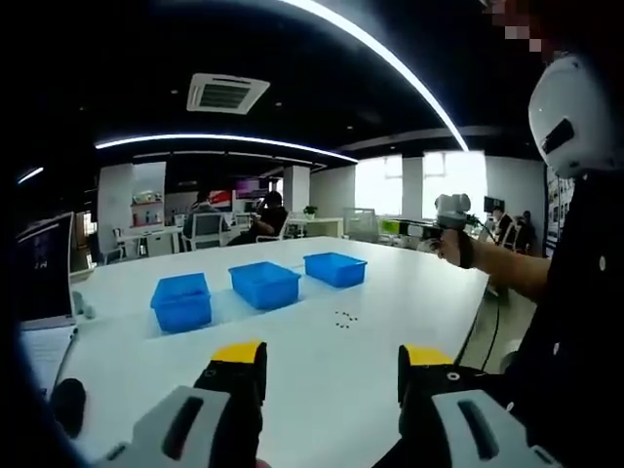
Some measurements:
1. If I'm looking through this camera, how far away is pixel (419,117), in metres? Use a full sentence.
The camera is separated from pixel (419,117) by 2.723 m.
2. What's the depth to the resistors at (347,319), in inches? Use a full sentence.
The resistors at (347,319) sits 14.2 in from the camera.
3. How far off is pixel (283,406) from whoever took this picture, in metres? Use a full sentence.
Pixel (283,406) is at a depth of 0.170 m.
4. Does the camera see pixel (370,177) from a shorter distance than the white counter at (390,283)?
no
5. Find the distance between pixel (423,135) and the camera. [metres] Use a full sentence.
Along the camera's viewing axis, pixel (423,135) is 3.294 m out.
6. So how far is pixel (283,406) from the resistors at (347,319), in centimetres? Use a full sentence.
Between pixel (283,406) and the resistors at (347,319), the distance is 21.3 cm.
